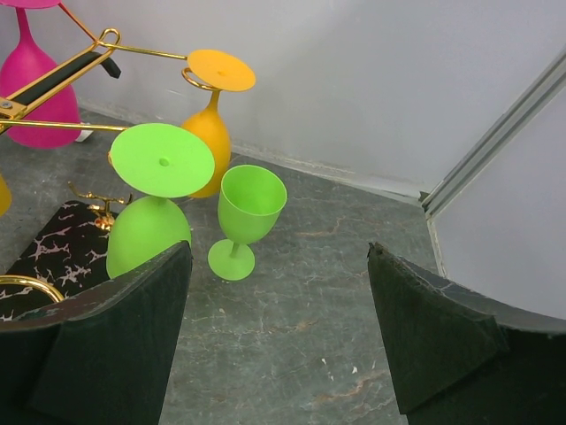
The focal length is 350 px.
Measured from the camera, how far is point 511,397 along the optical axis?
2.42 inches

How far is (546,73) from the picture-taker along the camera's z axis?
0.556 meters

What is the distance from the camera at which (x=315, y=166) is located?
73.3 cm

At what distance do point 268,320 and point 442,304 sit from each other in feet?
1.458

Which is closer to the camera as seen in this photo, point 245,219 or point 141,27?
point 245,219

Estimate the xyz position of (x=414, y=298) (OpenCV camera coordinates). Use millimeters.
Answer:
(37, 24, 98)

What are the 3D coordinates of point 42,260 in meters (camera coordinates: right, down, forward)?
(-0.312, 0.061, 0.443)

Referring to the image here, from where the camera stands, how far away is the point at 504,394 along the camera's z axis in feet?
0.206

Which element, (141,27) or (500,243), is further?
(500,243)

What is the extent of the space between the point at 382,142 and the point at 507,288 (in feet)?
1.111

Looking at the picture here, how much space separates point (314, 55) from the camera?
558 mm

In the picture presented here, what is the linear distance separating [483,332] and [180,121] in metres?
0.677

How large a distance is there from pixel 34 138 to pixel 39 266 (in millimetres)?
160

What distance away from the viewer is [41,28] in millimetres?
563

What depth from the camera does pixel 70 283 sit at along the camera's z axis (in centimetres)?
43.5

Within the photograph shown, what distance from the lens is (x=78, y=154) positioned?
0.590 metres

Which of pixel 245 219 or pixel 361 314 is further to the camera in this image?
pixel 361 314
